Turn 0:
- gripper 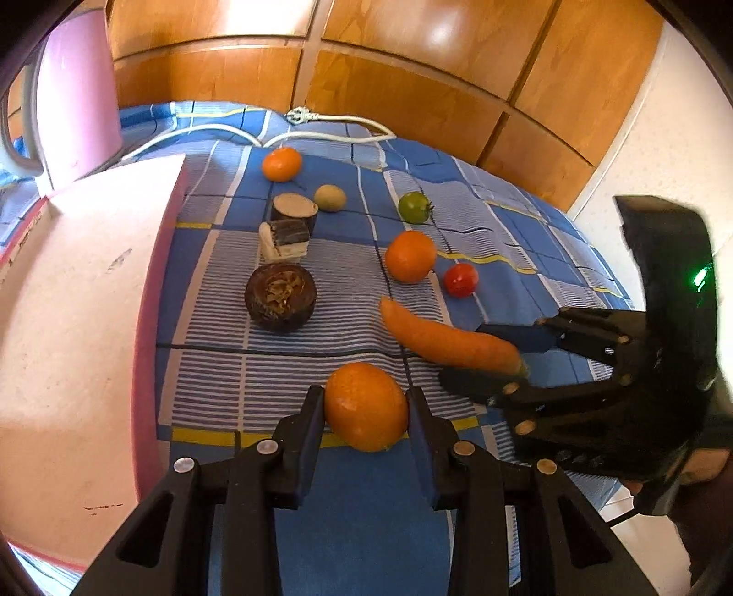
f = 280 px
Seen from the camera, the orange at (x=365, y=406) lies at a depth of 10.5 centimeters.
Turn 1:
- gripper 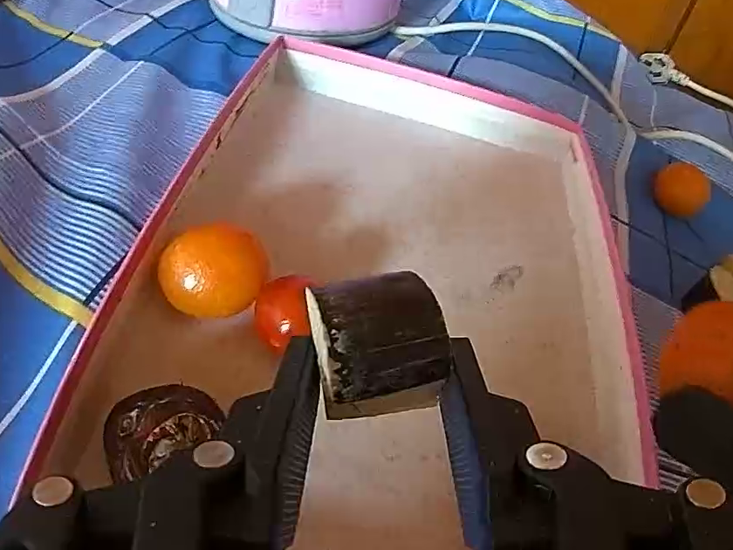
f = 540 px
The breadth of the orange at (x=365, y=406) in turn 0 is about 3.4 centimeters.
